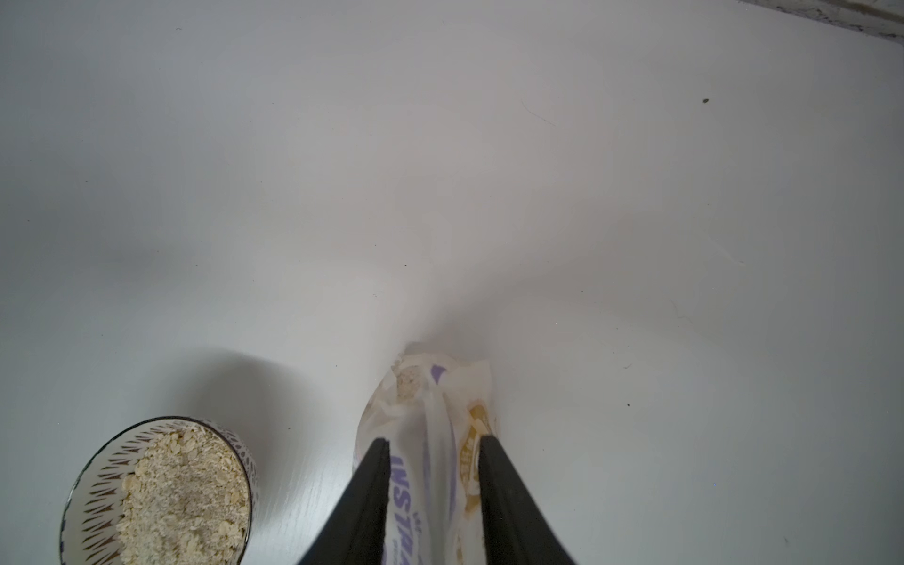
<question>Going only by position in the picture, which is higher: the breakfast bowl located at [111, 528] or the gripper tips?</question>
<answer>The gripper tips are higher in the picture.</answer>
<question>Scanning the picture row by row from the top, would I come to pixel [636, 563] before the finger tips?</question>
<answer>No.</answer>
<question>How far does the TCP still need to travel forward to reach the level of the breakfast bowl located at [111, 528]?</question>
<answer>Looks like 2.2 in.</answer>
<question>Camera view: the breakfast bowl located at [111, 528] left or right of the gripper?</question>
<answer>left</answer>
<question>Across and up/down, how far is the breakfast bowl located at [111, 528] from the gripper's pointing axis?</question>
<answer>It's 8.7 in left and 5.9 in down in the gripper's frame.</answer>
